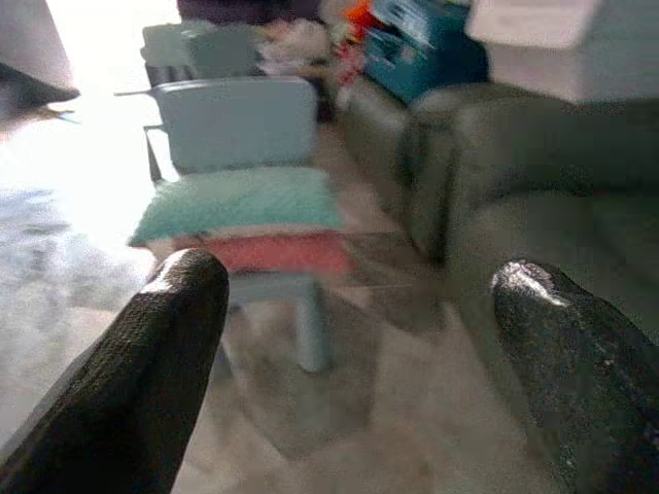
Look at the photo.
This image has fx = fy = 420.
**Question:** At which pixel can you see a chair, and how far away, in centimeters?
**Answer:** 235,125, 99.6 centimetres

